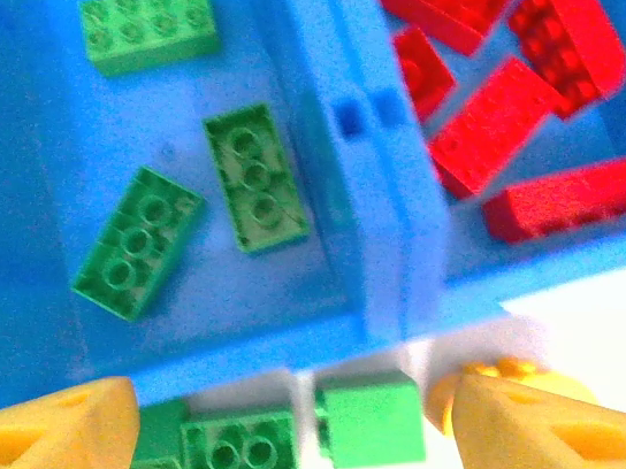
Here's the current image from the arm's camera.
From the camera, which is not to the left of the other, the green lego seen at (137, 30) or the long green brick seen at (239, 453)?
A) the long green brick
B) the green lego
A) the long green brick
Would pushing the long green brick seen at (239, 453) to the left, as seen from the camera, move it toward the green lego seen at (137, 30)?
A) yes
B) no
A) yes
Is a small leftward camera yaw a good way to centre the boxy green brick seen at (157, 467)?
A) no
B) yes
B) yes
